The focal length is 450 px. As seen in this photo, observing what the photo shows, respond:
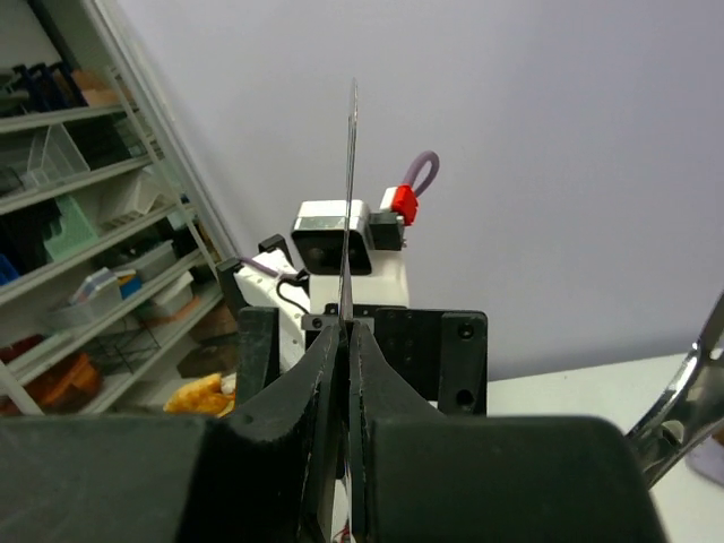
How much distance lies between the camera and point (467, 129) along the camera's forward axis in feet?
2.150

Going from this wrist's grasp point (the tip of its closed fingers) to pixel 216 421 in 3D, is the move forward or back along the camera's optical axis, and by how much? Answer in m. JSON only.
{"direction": "back", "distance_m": 0.115}

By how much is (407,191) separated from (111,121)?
8.756 feet

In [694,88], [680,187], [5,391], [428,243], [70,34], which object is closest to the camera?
[694,88]

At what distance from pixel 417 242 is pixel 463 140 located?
0.615 ft

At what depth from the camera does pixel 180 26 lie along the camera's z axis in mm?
704

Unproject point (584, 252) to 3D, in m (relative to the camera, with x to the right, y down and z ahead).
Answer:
(0.344, -0.034, 0.695)

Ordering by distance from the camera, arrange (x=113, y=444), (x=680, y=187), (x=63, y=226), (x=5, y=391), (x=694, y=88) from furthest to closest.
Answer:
(x=63, y=226) → (x=5, y=391) → (x=680, y=187) → (x=694, y=88) → (x=113, y=444)

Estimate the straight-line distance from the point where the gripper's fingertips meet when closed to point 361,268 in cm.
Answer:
11.2

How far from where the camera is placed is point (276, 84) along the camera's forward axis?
0.704 m

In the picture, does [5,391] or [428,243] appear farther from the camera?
[5,391]

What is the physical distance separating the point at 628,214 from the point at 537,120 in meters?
0.194

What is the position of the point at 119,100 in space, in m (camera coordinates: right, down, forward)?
(-1.291, -0.921, 2.333)

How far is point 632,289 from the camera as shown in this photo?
0.700m

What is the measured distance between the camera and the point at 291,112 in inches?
28.33

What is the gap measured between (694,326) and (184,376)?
2607mm

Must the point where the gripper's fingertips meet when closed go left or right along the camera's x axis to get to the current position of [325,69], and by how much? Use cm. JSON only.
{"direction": "left", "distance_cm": 5.4}

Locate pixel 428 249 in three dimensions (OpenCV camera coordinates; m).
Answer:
(0.110, -0.043, 0.771)

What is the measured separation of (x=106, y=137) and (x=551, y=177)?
245.1 centimetres

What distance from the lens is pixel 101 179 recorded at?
2196mm

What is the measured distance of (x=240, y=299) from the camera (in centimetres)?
55.7

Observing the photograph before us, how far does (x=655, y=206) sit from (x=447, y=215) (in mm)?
298

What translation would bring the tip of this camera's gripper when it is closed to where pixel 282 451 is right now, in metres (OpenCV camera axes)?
(-0.003, -0.002, -0.105)

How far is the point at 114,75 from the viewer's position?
7.275 feet

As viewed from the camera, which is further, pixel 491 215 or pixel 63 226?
pixel 63 226

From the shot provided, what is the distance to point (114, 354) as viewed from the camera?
2.239m
